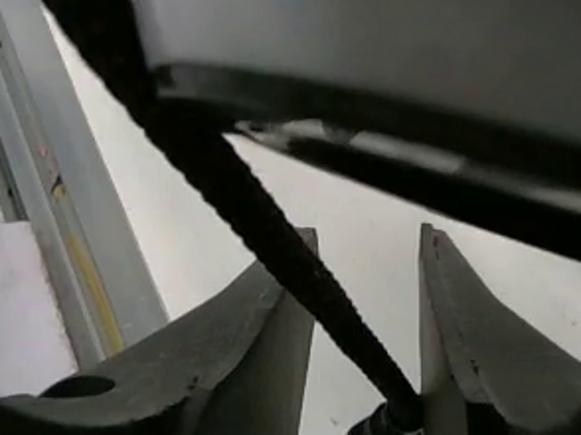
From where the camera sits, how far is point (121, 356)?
0.091 metres

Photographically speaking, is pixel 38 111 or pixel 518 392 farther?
pixel 38 111

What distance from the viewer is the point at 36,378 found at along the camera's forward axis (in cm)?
29.4

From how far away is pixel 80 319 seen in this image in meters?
0.301

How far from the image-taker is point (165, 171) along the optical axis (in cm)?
31.1

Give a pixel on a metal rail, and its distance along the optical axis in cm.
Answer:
[2,135], 34.9 cm

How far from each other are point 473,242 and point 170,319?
0.363ft

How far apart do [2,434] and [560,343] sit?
22.8cm

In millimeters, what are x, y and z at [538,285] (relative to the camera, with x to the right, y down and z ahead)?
(82, 23, 251)

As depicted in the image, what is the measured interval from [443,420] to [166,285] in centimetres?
21.2

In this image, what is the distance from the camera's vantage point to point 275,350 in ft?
0.340

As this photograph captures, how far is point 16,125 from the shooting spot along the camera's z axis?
34.7 cm

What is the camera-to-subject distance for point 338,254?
0.906ft

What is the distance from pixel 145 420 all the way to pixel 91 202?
0.270 m

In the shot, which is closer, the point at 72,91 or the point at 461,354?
the point at 461,354

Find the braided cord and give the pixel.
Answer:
(180, 103)

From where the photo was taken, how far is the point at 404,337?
0.259 metres

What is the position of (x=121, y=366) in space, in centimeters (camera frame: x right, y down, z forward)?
(-1.8, 1.6, 8.7)

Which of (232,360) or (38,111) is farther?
(38,111)
